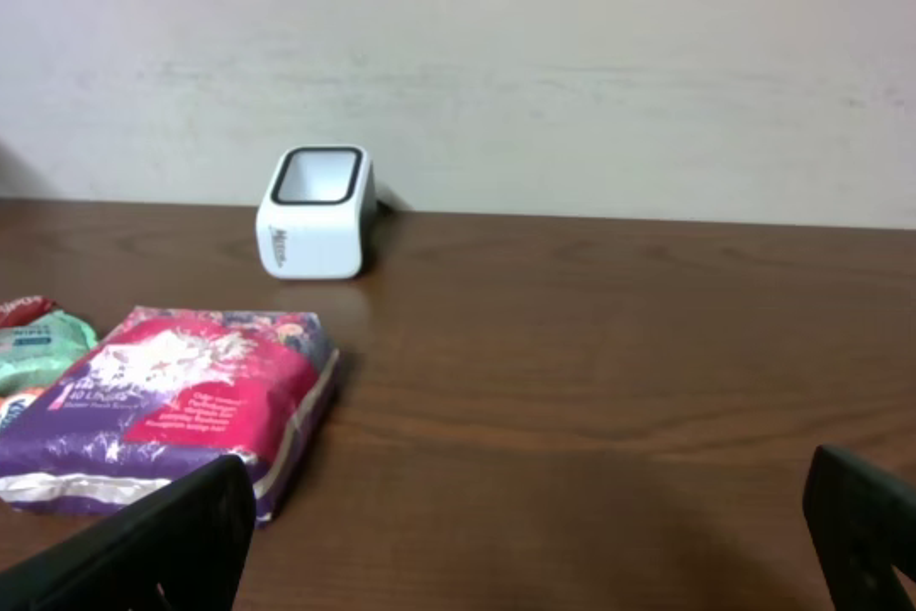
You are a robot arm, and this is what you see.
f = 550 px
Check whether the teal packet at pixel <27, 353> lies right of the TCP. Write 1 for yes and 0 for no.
0
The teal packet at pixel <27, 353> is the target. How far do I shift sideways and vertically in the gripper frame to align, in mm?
It's 302 millimeters to the left and 96 millimeters down in the gripper's frame.
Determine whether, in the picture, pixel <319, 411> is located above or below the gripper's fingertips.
In the picture, pixel <319, 411> is above the gripper's fingertips.
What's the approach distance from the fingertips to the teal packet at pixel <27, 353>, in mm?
216 millimeters or so.
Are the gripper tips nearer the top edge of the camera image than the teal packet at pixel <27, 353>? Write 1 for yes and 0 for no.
0.
